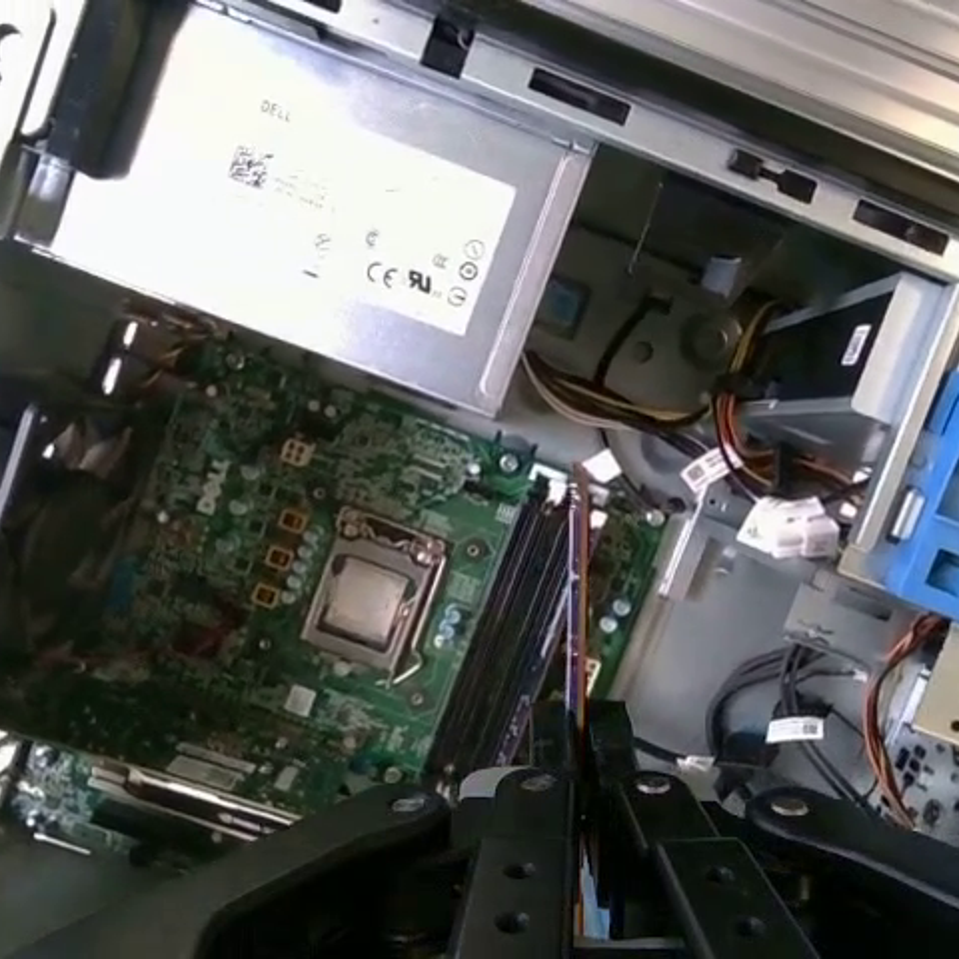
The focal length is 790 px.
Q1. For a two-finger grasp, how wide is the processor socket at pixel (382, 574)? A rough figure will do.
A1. 0.05 m

